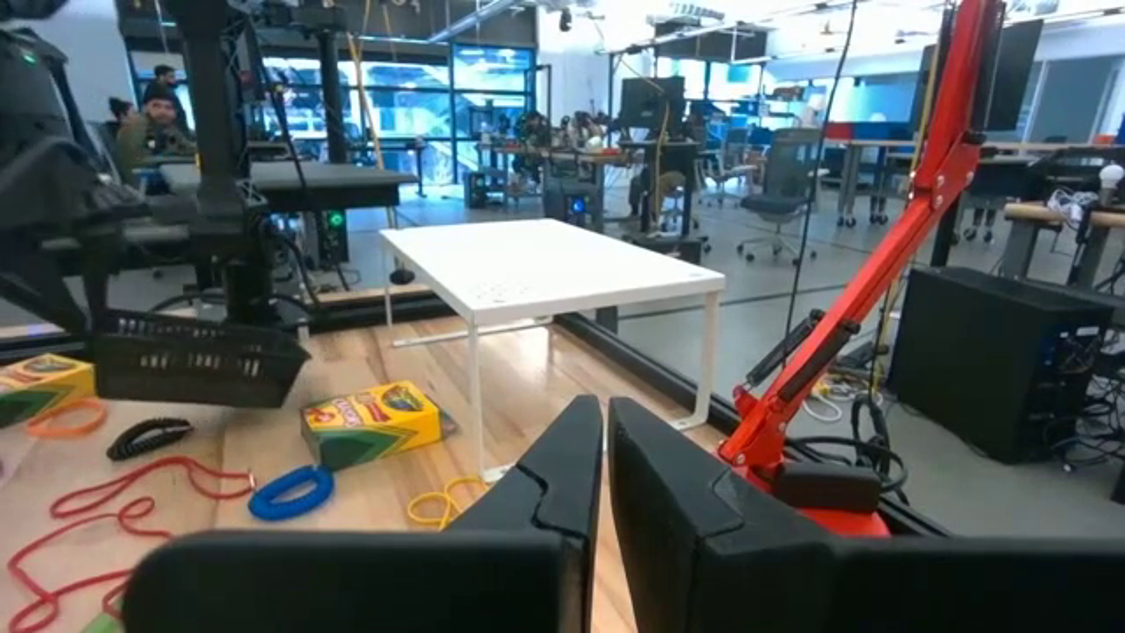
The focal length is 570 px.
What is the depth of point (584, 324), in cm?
71.2
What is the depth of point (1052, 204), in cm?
207.5
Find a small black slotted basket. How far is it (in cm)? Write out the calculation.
Location: (169, 359)
Opposite edges: (196, 402), (202, 320)
Span in the image = sqrt((202 - 196)^2 + (402 - 320)^2) = 82 px
Real span: about 6.9 cm
Depth = focal length * real span / span in the image = 570 * 6.9 / 82 = 48.0 cm
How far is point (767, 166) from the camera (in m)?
4.12
